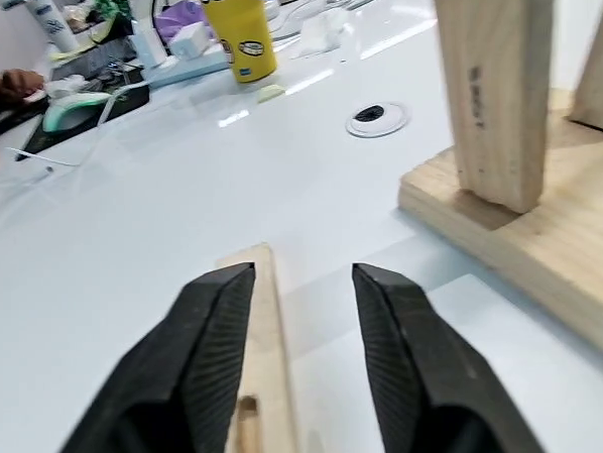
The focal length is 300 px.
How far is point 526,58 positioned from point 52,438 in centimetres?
28.2

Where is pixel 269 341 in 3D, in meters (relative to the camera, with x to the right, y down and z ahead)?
(-0.017, 0.061, 0.157)

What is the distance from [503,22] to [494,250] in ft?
0.329

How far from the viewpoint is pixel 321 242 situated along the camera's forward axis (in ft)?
0.690

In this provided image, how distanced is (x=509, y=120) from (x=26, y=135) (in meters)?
0.754

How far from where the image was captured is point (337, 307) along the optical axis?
17.4cm

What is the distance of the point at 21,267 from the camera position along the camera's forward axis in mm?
283

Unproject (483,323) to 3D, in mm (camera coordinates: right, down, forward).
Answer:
(90, 48, 149)

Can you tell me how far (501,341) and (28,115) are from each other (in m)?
0.895

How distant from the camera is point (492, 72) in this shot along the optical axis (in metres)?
0.121

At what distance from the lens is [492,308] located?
15.3 centimetres

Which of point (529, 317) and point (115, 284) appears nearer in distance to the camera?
point (529, 317)

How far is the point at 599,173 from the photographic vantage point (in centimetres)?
16.5

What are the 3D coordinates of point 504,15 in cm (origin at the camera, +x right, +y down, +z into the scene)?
(6.6, -6.9, 10.5)

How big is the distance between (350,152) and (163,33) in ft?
1.610

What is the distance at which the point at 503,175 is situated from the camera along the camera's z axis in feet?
0.486

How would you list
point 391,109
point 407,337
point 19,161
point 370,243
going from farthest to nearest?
point 19,161 > point 391,109 > point 370,243 > point 407,337

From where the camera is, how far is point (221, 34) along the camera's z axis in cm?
43.1

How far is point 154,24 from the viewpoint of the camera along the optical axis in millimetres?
563

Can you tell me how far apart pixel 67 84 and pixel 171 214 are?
63.5 cm

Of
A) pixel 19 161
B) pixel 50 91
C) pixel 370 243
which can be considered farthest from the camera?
pixel 50 91

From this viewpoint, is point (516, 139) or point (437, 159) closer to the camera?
point (516, 139)

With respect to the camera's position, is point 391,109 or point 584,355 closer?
point 584,355
